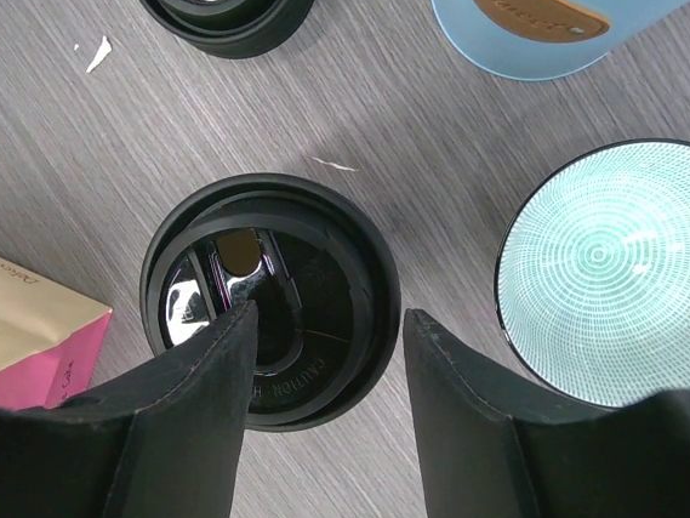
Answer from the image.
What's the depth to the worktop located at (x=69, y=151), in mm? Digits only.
271
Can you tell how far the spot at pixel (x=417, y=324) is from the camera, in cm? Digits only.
12.4
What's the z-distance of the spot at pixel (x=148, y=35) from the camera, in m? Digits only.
0.255
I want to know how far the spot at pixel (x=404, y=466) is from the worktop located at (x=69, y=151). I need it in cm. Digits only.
27.0
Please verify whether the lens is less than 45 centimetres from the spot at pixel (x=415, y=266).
yes
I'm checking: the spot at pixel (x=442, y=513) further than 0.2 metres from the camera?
no
